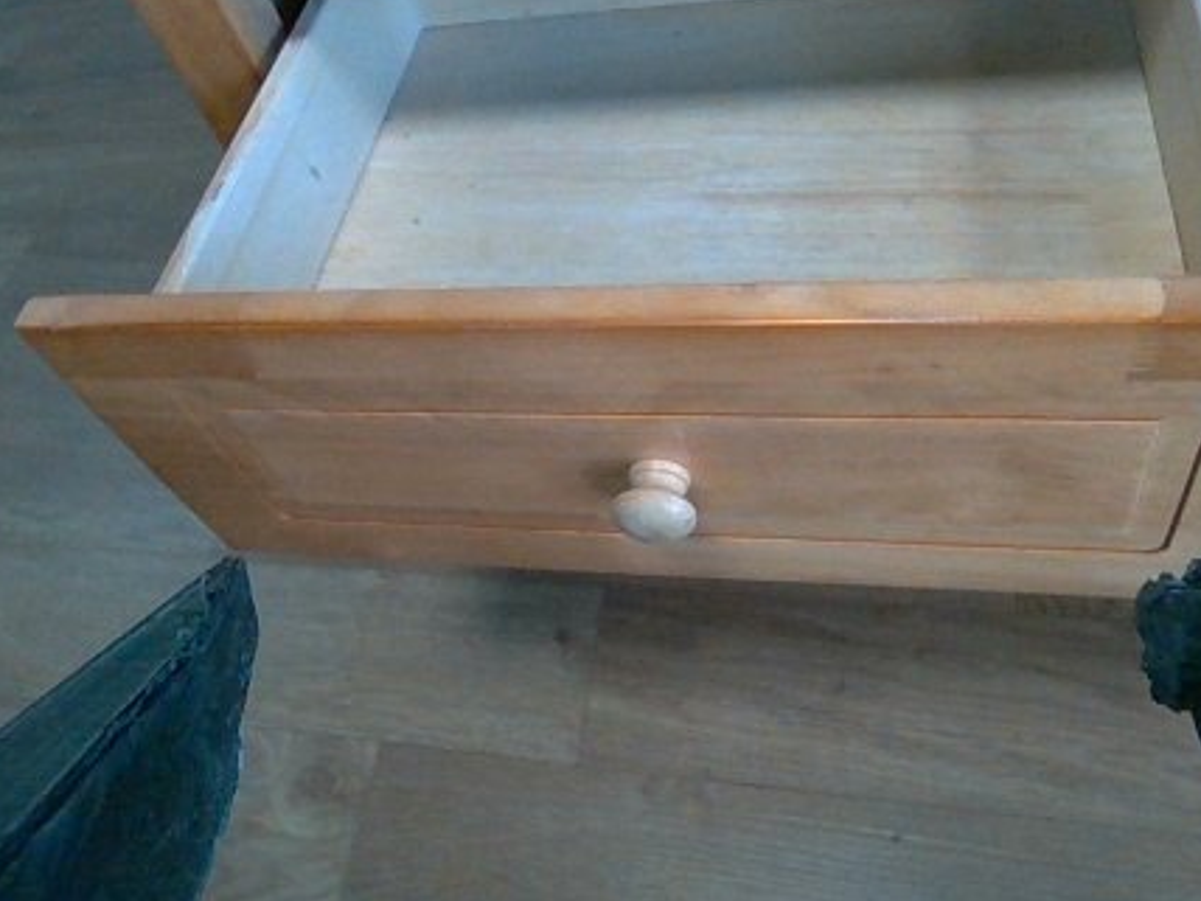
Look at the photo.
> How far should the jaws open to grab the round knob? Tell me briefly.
The width of the round knob is 2.1 cm.
